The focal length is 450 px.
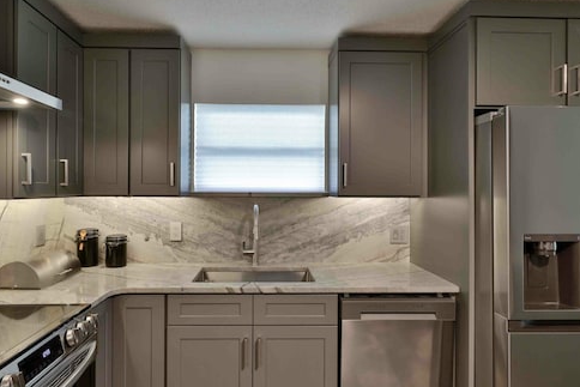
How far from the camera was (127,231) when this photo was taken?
9.92 feet

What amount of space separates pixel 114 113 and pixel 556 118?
2322 mm

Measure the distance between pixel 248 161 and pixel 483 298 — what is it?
64.7 inches

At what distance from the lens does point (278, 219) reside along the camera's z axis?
3035 mm

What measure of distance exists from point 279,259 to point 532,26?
77.9 inches

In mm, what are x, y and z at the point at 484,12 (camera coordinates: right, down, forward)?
(942, -875, 2125)

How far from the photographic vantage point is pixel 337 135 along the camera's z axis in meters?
2.69

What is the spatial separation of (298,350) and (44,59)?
191 cm

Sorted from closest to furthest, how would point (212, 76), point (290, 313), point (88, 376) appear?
point (88, 376) < point (290, 313) < point (212, 76)

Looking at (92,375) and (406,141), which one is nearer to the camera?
(92,375)

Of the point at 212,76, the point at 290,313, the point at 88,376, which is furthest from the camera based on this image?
the point at 212,76

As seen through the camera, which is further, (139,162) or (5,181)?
(139,162)

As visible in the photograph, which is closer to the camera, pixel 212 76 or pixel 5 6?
pixel 5 6

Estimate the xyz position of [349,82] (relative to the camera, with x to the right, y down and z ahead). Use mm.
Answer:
(354, -662, 2664)

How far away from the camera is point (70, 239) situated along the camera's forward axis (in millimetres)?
3006

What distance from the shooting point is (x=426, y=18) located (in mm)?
2391

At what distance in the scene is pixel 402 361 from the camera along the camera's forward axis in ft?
7.46

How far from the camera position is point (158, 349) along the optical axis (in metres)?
2.33

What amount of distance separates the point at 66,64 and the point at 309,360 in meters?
2.02

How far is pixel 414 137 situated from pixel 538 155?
0.92 m

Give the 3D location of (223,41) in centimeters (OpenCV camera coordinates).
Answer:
(-41, -94, 281)

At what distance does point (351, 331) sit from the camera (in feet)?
7.48

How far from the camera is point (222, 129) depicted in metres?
2.98
